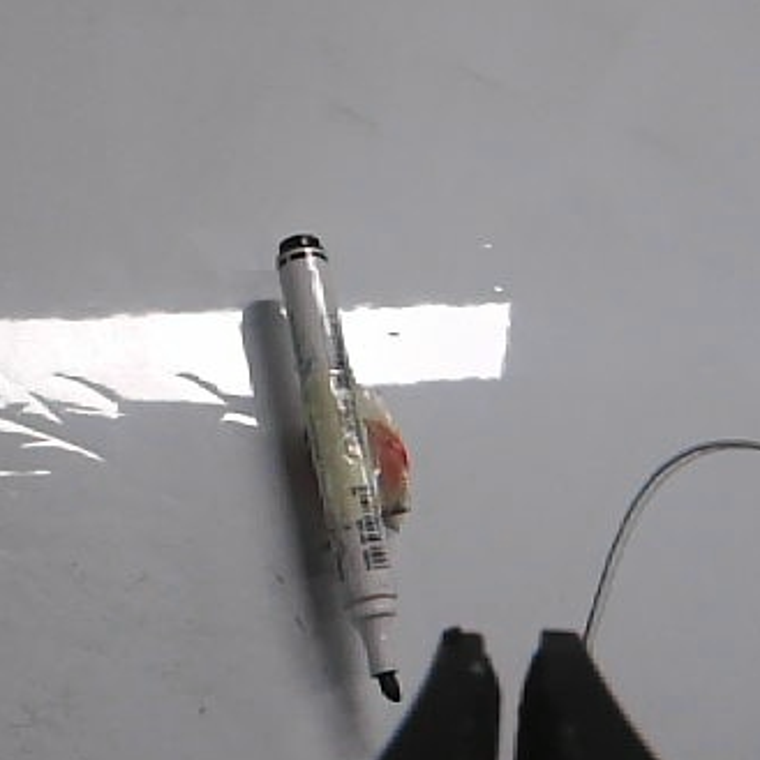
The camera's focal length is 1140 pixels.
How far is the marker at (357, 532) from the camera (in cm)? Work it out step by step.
Actual size ≈ 13.9 cm
Endpoints: (295, 236), (393, 701)
Apparent size = √((393 − 295)² + (701 − 236)²) = 475 px
Distance from the camera = focal length × actual size ÷ apparent size = 1140 × 13.9 ÷ 475 = 33.4 cm
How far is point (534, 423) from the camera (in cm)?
38.1
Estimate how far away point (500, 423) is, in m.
0.375
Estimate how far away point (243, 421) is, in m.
0.332
